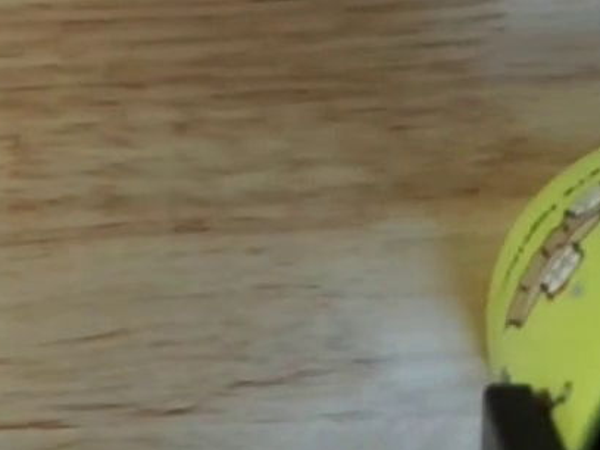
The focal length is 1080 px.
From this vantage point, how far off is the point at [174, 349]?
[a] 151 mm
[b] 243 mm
b
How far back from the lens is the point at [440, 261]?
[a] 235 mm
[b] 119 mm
a
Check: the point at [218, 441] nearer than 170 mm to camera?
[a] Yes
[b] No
b
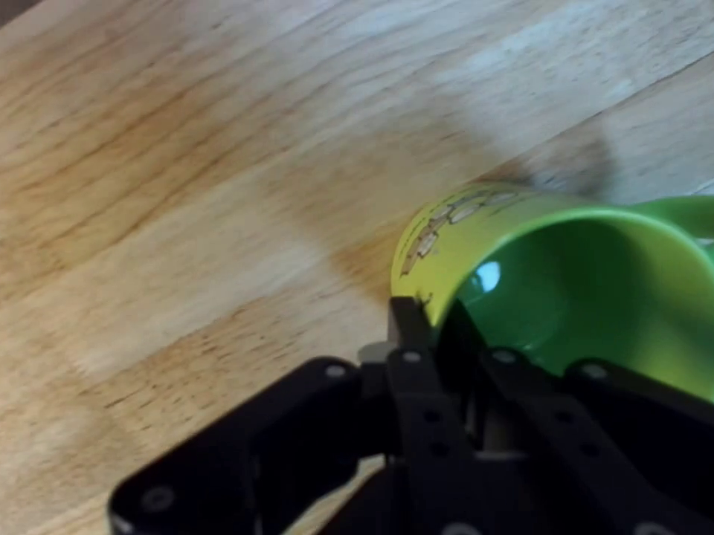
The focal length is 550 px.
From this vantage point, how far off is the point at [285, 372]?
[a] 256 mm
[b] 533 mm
a
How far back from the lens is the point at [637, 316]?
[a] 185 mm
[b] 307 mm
a
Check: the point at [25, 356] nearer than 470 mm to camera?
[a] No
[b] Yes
b
